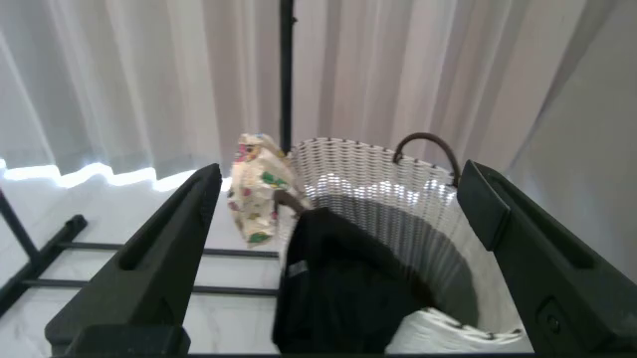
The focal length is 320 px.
Prompt: From the camera, how far is the spot at [404, 182]?
Response: Around 68.3 centimetres

Prompt: From the camera, how far is the spot at [161, 165]?
Response: Around 131.4 centimetres

Prompt: From the camera, how far is the spot at [29, 243]?
Response: Around 86.4 centimetres

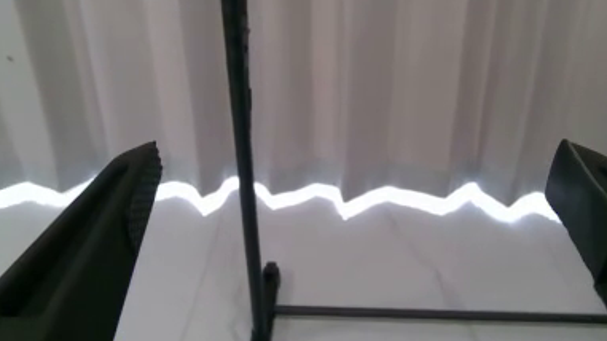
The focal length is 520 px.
Prompt: From the camera, how far is the spot at [195, 37]?
Response: Around 120.8 centimetres

Prompt: From the camera, how far is the spot at [193, 56]?
Response: Around 123.3 centimetres

Prompt: From the camera, how far is the spot at [478, 187]?
Response: Around 138.0 centimetres

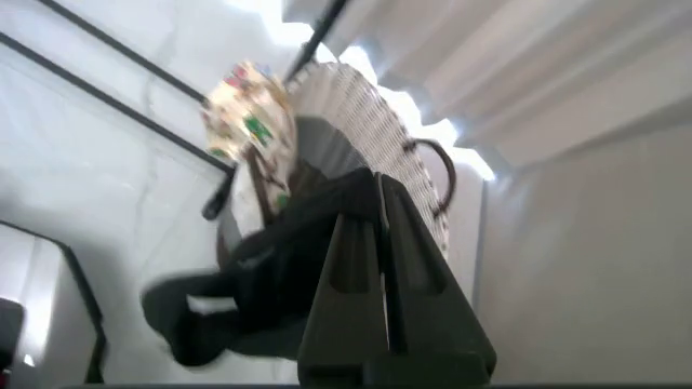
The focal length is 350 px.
Prompt: From the camera, how far is the spot at [21, 373]?
Response: Around 43.8 centimetres

Prompt: From the camera, how far is the spot at [271, 24]?
Response: Around 113.7 centimetres

Prompt: From the camera, how far is the spot at [615, 367]?
Response: Around 79.8 centimetres

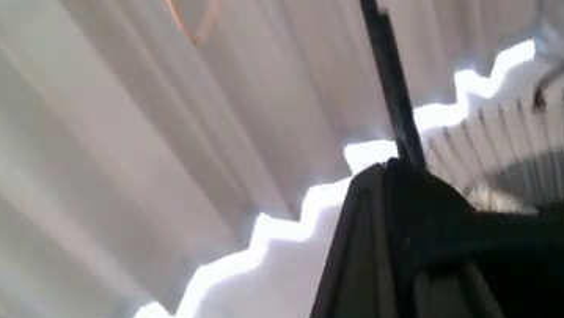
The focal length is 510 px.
Prompt: From the camera, how far is the spot at [292, 71]?
Response: Around 131.7 centimetres

Prompt: From the camera, how far is the spot at [90, 251]?
Response: Around 131.0 centimetres

Prompt: From the camera, how far is the spot at [121, 123]?
Response: Around 120.3 centimetres

